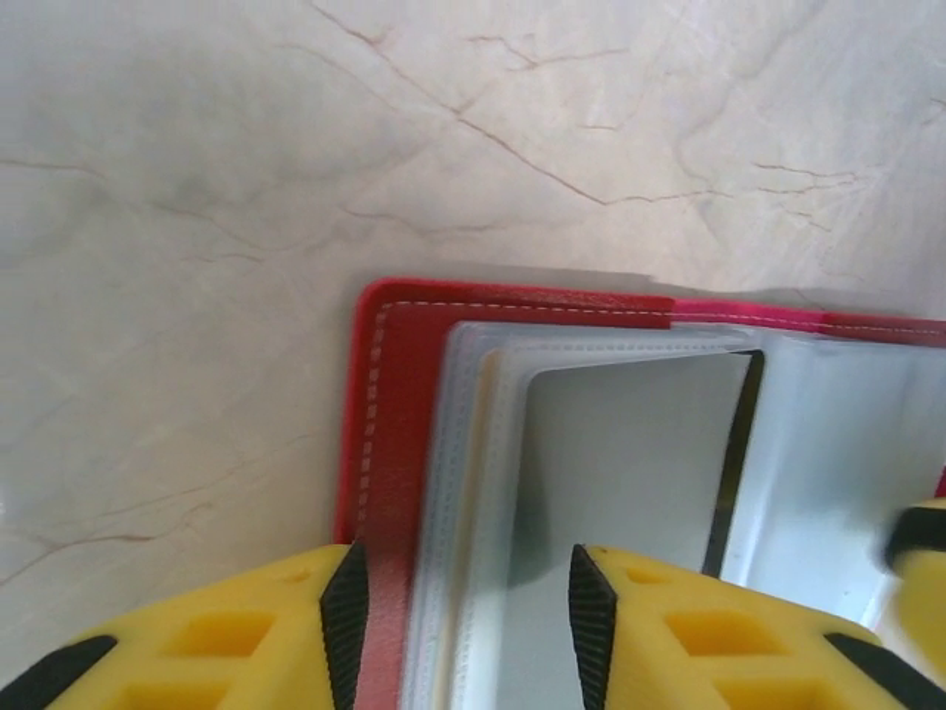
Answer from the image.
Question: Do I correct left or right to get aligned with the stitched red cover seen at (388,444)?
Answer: Left.

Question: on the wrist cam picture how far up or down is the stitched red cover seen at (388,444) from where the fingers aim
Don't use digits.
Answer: Up two centimetres.

